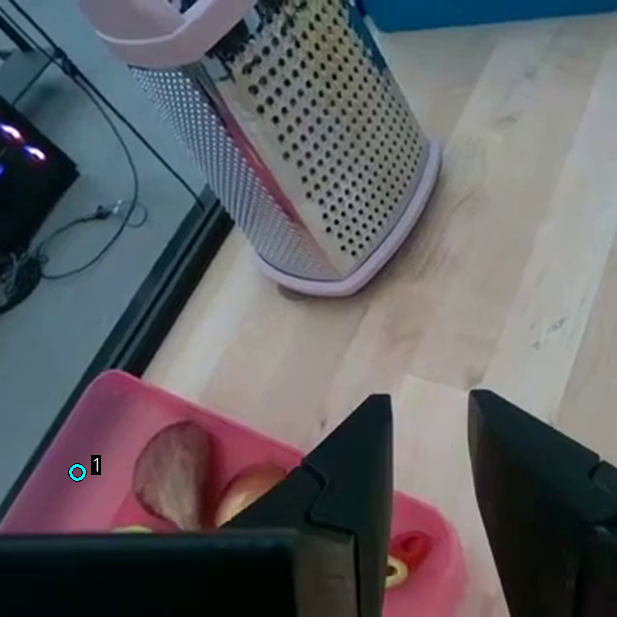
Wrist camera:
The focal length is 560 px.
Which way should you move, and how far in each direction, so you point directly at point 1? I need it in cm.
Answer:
left by 21.5 / down by 17.8
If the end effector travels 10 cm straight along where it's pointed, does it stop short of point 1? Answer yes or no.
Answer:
Yes.
